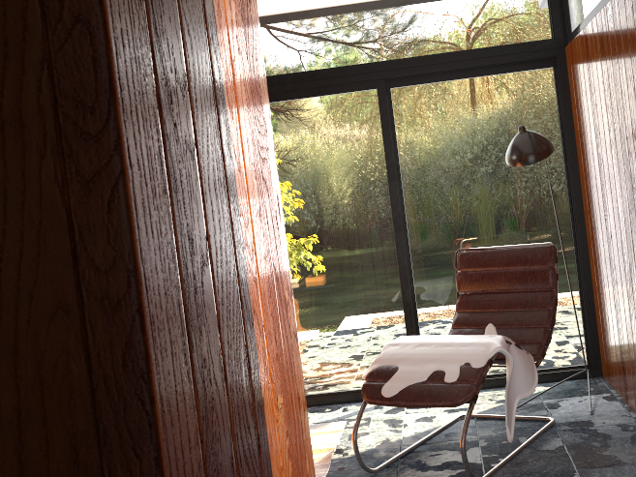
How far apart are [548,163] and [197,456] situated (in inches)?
177

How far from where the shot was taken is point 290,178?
5.23 m

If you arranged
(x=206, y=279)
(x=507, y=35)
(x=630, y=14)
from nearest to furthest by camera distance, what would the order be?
1. (x=206, y=279)
2. (x=630, y=14)
3. (x=507, y=35)

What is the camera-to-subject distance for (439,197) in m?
5.16

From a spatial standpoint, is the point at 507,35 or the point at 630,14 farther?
the point at 507,35

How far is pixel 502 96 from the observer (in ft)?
16.6

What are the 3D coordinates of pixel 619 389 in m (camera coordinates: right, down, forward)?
(1.62, 0.82, 4.57)

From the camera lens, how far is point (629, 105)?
11.6ft

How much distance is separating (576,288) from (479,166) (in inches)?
36.8

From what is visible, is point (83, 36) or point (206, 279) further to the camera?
point (206, 279)

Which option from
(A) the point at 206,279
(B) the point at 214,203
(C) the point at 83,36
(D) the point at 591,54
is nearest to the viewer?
(C) the point at 83,36

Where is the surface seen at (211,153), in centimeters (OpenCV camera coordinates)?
(-13, -10, 106)

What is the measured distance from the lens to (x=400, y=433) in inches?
175

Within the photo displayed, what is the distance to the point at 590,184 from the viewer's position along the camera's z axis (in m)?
4.65

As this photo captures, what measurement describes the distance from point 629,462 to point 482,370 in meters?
0.73

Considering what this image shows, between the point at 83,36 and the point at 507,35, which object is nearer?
the point at 83,36

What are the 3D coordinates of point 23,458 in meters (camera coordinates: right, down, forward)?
(-0.26, 0.20, 0.79)

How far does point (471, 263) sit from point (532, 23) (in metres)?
1.51

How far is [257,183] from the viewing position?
131 cm

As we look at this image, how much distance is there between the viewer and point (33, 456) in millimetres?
788

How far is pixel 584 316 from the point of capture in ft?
16.7

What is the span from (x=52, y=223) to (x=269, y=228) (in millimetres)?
614

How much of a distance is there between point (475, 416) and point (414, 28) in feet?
7.47
